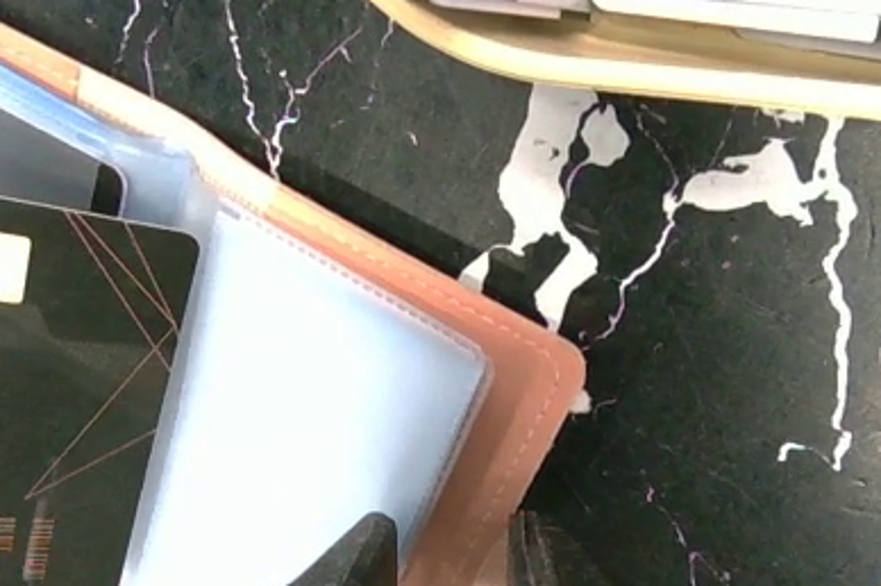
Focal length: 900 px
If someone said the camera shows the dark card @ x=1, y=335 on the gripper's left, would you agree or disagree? Agree.
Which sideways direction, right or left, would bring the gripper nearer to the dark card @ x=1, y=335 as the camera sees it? Left.
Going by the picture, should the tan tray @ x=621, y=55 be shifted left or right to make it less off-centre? Left.
